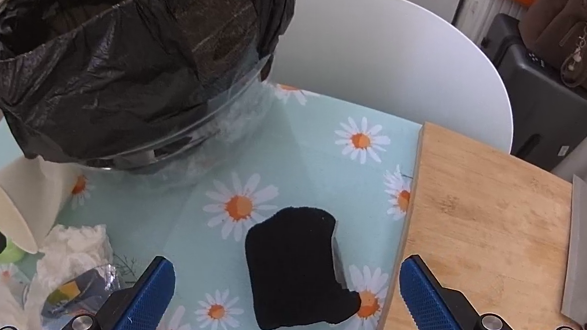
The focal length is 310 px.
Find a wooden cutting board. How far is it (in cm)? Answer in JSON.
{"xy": [487, 219], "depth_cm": 23.1}
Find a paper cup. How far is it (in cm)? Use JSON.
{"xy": [27, 194], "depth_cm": 19.9}
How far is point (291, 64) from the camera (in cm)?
37.6
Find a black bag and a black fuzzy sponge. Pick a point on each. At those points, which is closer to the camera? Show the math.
Black bag: pixel (116, 46), depth ≈ 11.6 cm
Black fuzzy sponge: pixel (296, 287), depth ≈ 18.2 cm
Compare the depths: 11.6 < 18.2
Closer to the camera: black bag
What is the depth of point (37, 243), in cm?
20.1
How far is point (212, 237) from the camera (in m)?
0.250
